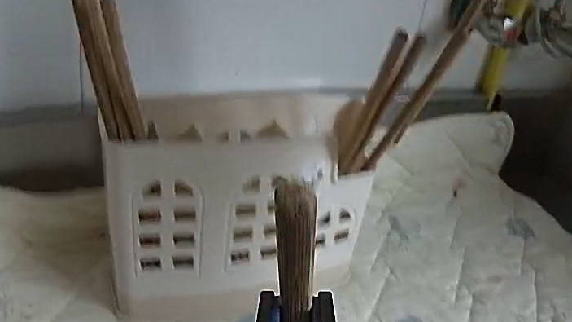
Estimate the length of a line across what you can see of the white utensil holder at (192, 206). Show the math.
True size ≈ 15.7 cm
Opposite edges: (233, 95), (246, 309)
Apparent size = √((246 - 233)² + (309 - 95)²) = 214 px
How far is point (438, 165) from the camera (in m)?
0.56
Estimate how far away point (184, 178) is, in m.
0.29
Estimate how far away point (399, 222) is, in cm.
50.6
